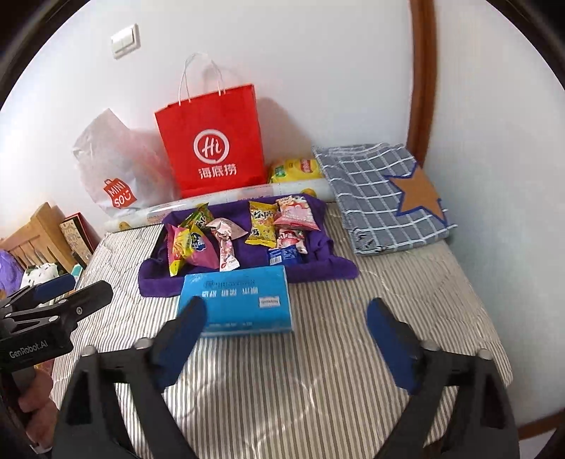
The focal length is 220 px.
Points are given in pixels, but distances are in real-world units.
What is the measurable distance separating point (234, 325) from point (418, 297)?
11.47 inches

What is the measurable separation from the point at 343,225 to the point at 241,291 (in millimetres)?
236

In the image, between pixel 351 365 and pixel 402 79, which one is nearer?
pixel 351 365

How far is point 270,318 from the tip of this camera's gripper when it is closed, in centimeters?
13.4

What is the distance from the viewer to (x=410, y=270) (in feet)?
1.132

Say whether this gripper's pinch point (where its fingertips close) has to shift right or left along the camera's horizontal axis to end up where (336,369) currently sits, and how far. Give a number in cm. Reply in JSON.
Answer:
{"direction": "right", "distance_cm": 6.4}

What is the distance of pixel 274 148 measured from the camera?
0.569m

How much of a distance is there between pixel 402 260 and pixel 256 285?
27.2 cm

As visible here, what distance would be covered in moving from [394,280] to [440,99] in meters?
0.513

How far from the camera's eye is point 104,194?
0.427 meters

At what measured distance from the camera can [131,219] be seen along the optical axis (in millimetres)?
464

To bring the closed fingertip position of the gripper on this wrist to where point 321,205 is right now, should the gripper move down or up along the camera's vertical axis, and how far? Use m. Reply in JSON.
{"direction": "up", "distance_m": 0.113}

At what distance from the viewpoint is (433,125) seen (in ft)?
1.502

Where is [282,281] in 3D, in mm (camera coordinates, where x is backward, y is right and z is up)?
(-286, -5, -56)

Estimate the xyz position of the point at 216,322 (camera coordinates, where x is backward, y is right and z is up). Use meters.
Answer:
(-0.249, -0.088, -0.104)

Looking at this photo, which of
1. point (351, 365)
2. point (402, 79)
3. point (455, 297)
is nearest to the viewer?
point (351, 365)

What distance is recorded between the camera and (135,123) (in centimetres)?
43.8

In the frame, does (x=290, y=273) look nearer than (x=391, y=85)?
Yes

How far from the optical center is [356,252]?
15.06 inches

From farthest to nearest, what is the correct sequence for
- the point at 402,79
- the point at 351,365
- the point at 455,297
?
the point at 402,79
the point at 455,297
the point at 351,365

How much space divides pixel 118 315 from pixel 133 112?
522 millimetres

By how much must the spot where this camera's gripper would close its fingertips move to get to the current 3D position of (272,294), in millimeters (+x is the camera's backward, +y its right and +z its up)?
(-140, -19, -33)

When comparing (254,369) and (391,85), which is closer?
(254,369)

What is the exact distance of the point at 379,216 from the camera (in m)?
0.403

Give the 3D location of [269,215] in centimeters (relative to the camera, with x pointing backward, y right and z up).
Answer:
(-39.1, -3.1, 4.4)

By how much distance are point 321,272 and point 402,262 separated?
161 mm
